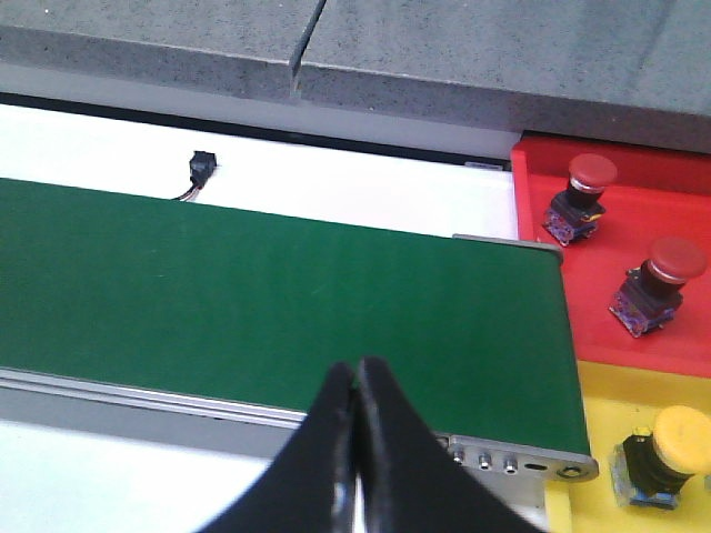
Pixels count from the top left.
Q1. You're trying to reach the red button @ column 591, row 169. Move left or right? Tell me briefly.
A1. Right.

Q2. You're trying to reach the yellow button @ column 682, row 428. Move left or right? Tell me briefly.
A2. Right.

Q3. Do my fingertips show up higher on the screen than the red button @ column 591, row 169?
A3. No.

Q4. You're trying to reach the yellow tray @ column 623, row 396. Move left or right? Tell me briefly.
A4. Right.

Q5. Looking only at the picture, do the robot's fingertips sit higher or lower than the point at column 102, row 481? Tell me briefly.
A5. The robot's fingertips are higher in the picture.

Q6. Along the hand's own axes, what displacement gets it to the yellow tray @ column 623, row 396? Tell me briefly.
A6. Move 18.6 cm right, 15.9 cm down and 23.1 cm forward.

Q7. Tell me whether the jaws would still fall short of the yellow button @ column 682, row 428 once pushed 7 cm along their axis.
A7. Yes

